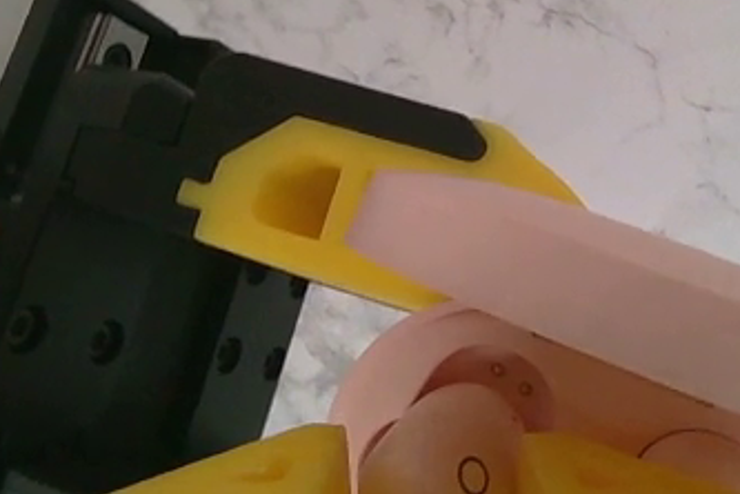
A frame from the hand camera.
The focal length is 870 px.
**Question:** Should the camera pan left to bring the lid to the centre of the shot?
**Answer:** no

**Question:** If an outpainting tool extended the scene outward past the pink earbud at (441, 475), away from the lid, which border would grow, left or right?
**Answer:** left

**Question:** If pixels are streamed from the bottom row upward, does the lid arrive before the pink earbud at (441, 475)?
**Answer:** no

